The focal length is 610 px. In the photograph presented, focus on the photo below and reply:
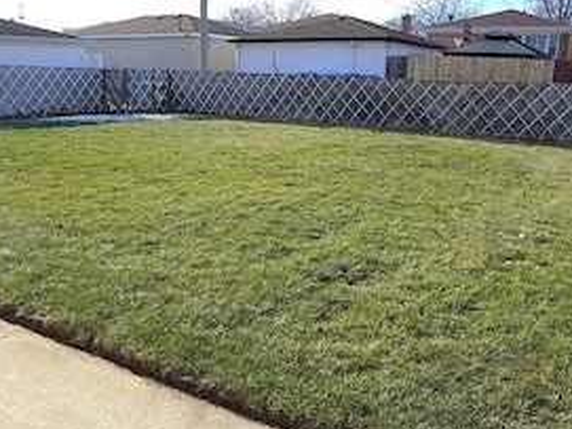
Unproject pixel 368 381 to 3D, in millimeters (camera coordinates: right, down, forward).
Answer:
(392, 790, 2879)

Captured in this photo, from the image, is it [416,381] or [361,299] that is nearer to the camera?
[416,381]

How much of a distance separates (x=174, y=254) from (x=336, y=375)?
203 centimetres

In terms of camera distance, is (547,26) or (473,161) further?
(547,26)

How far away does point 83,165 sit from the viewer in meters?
8.41

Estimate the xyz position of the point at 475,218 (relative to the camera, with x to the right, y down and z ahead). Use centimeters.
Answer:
(186, 4, 593)

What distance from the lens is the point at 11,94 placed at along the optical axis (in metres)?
17.2

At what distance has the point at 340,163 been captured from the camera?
9.10 meters

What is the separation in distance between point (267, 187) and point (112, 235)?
246cm

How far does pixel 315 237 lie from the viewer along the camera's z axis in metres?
5.10

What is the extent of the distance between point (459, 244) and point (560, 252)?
787 mm

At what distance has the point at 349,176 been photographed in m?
8.01

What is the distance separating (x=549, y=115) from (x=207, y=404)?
43.4ft

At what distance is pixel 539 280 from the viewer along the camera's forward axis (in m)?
4.22

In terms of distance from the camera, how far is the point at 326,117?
55.9 feet

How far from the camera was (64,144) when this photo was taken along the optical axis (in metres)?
10.6

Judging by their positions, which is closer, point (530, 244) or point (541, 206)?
point (530, 244)

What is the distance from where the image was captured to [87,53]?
2173 cm

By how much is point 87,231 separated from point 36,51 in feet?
53.7

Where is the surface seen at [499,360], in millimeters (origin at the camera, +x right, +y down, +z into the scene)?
(1081, 738, 3079)

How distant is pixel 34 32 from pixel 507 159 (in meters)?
15.5

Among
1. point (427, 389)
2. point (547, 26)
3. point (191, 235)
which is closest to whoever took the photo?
point (427, 389)

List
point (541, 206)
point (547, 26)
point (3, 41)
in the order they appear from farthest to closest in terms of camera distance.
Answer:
point (547, 26) > point (3, 41) > point (541, 206)
